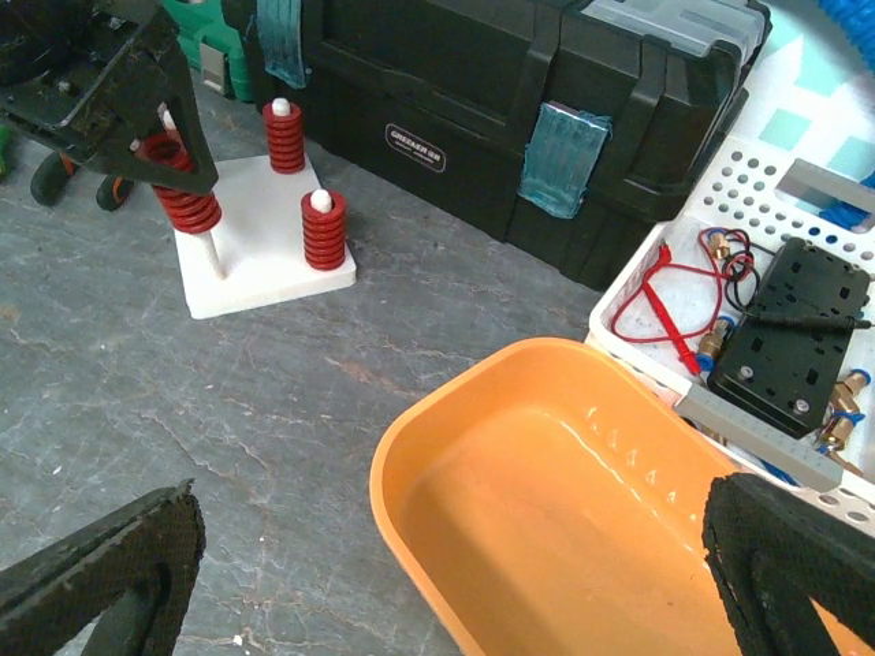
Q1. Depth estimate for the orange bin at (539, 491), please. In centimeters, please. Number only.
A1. 31.4

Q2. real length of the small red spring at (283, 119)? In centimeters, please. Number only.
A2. 5.9

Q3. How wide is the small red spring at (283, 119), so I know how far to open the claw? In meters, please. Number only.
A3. 0.028

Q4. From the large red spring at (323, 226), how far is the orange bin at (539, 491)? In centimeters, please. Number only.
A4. 21.8

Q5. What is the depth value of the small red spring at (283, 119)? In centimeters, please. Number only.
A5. 41.5

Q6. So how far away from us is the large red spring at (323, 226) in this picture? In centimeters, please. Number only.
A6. 35.6

